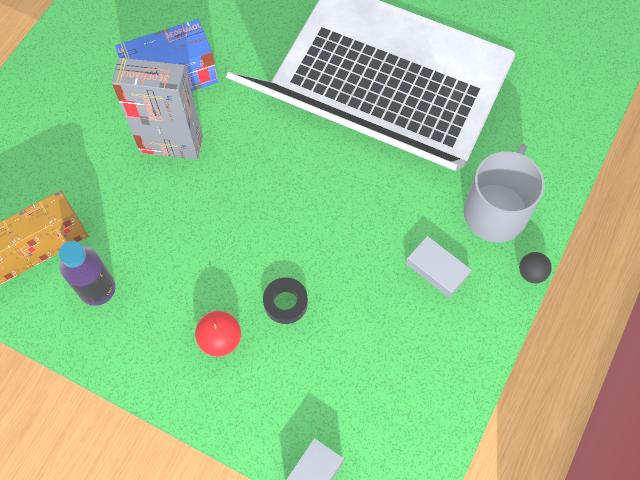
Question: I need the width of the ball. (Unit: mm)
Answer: 41

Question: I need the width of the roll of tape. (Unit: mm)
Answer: 59

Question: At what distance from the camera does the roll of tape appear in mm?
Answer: 1137

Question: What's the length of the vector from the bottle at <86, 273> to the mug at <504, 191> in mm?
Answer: 587

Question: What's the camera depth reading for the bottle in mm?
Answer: 1057

